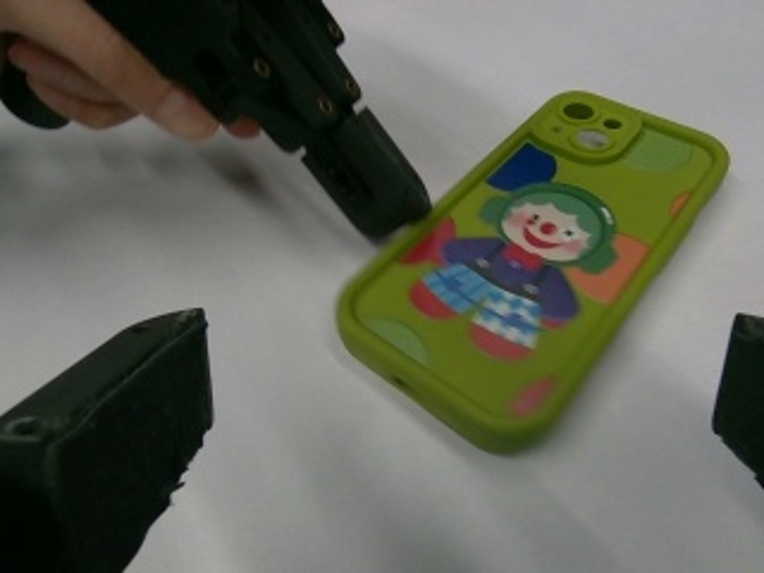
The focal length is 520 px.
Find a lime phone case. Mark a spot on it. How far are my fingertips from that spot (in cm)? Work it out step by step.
Where the fingertips would meet: pixel (451, 316), depth ≈ 11.2 cm
Lime phone case: pixel (483, 311), depth ≈ 15.8 cm
Forward = object depth - fingertip depth = 15.8 - 11.2 = 4.6 cm
Right of the fingertips ≈ 1.3 cm
Down from the fingertips ≈ 0.1 cm
Distance = sqrt(forward^2 + right^2 + down^2) = sqrt(4.6^2 + 1.3^2 + 0.1^2) = 4.8 cm
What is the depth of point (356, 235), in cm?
19.7
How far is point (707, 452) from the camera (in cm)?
13.5
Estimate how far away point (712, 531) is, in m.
0.123
